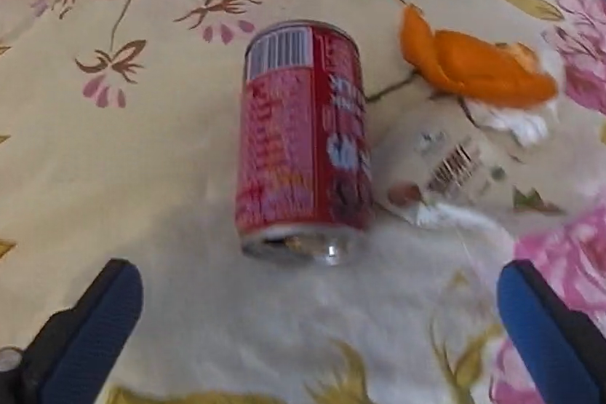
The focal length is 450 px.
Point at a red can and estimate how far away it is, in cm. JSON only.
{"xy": [303, 174], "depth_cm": 14.7}
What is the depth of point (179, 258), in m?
0.17
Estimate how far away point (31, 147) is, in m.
0.18
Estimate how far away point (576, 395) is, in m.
0.07
